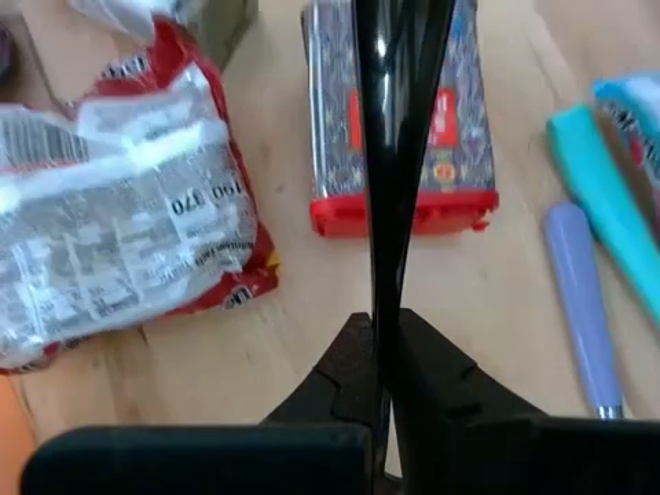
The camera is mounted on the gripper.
Which of the red-and-white noodle packet @ [96, 206] and the thin black utensil @ [381, 164] is at the front, depth-wise? -> The thin black utensil.
Is the spot at [88, 107] more than 11 cm from where the picture was taken? True or false? -> True.
Which one is deeper in the image, the spot at [165, 422] or the spot at [381, 69]? -> The spot at [165, 422].
Estimate the distance from the camera to the spot at [92, 246]. [centimeters] -> 15.0 cm.
Distance of the spot at [624, 312] from camera < 8.1 cm? True or false? -> False.
